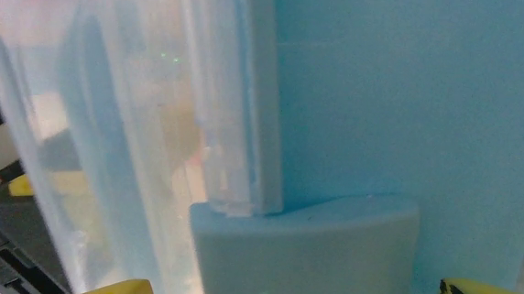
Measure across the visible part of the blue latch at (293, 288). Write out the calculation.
Physical span ≈ 5.3 cm
Edges: (204, 293), (410, 283)
Apparent span = √((410 - 204)² + (293 - 283)²) = 206 px
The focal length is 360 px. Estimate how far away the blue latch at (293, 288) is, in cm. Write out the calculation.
Distance = focal length · physical span / apparent span = 360 · 5.3 / 206 = 9.3 cm
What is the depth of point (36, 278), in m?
0.17
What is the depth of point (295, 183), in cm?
8.9
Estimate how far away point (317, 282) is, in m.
0.09
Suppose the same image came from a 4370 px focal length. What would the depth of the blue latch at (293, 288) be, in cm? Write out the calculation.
Distance = focal length · physical span / apparent span = 4370 · 5.3 / 206 = 112.4 cm
